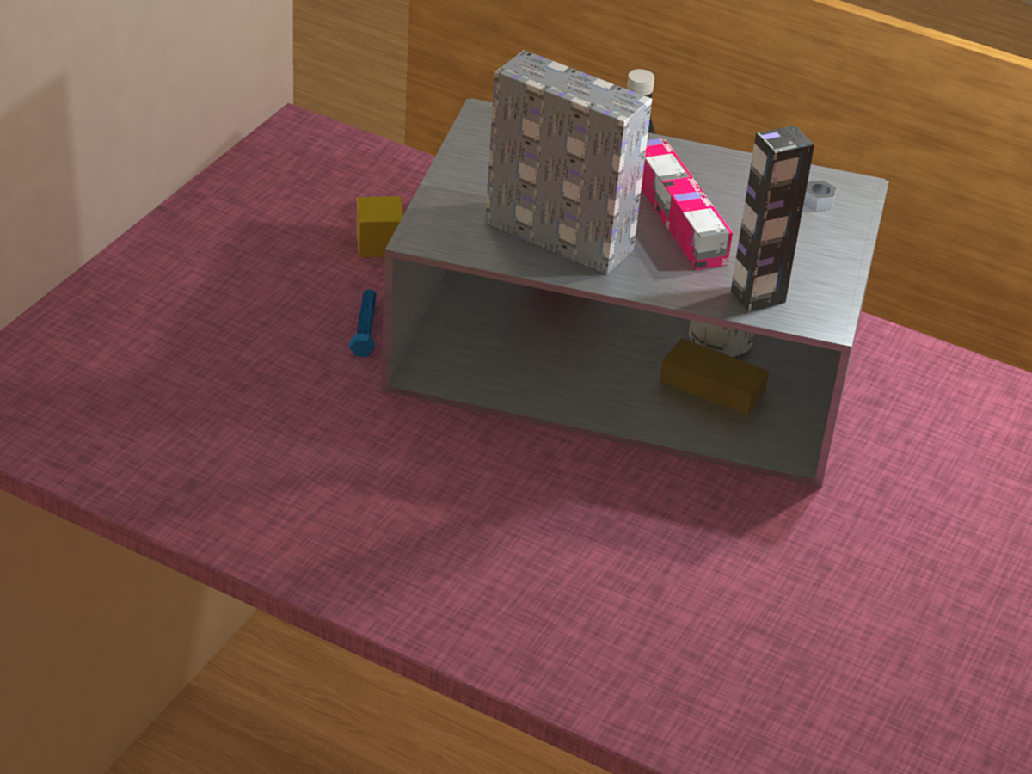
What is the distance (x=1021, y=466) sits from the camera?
2269 millimetres

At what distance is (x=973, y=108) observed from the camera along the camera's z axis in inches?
103.92

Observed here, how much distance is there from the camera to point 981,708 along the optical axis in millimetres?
1993

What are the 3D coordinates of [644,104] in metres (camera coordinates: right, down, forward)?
(0.128, -0.281, 2.075)

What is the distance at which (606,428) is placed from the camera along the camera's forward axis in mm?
2261

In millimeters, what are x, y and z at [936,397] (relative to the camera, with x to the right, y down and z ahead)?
(474, 12, 2351)

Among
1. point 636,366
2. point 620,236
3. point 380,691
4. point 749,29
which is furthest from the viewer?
point 380,691

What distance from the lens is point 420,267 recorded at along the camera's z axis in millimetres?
2323

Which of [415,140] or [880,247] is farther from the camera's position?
[415,140]

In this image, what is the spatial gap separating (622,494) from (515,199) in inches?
12.96

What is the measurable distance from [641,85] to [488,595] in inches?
26.16

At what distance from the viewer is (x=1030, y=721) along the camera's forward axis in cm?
198.4

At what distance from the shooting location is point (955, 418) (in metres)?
2.325

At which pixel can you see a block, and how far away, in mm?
(714, 376), 2295 mm

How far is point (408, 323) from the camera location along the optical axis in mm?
2324

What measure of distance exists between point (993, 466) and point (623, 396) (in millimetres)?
409

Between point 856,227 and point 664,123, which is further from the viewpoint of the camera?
point 664,123

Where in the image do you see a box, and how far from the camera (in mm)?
[771, 217], 2062 mm

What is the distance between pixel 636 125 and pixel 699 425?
369 millimetres
